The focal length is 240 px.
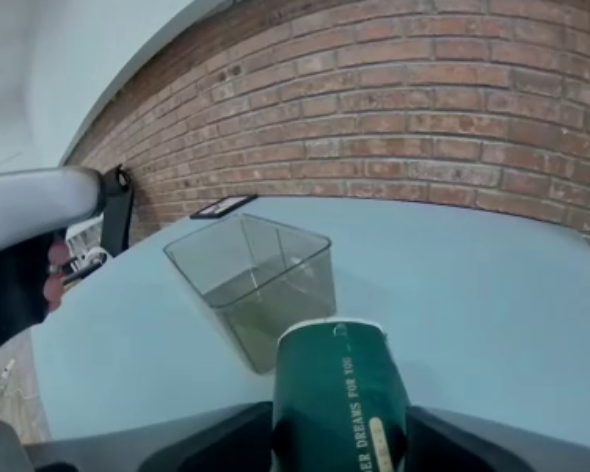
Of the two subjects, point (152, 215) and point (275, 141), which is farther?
point (152, 215)

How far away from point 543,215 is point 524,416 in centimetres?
55.8

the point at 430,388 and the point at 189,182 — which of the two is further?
the point at 189,182

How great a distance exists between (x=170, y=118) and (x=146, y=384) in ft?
3.74

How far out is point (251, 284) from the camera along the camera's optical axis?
0.39m

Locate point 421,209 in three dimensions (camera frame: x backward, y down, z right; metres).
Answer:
(-0.564, -0.080, 0.319)

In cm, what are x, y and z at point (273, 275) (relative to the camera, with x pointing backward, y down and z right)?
(-38.6, 6.3, -3.5)

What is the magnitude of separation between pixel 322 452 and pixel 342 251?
385 millimetres

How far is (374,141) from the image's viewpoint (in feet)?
2.03

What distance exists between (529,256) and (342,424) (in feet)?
1.58

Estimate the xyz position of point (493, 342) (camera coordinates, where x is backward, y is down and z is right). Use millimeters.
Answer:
(-190, 111, 222)

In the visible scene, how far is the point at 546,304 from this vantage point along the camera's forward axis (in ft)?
0.69

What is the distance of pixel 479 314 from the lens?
0.23 meters

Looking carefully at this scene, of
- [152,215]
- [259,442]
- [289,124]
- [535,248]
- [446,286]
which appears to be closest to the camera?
[259,442]

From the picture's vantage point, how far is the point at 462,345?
0.20 m

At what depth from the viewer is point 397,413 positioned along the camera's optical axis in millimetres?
73

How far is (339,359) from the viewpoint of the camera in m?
0.09

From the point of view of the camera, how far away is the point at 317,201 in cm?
74.2

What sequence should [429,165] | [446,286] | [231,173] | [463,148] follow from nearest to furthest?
[446,286] → [463,148] → [429,165] → [231,173]

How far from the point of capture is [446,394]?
157mm

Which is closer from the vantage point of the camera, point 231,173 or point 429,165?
point 429,165

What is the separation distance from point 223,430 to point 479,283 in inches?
14.68
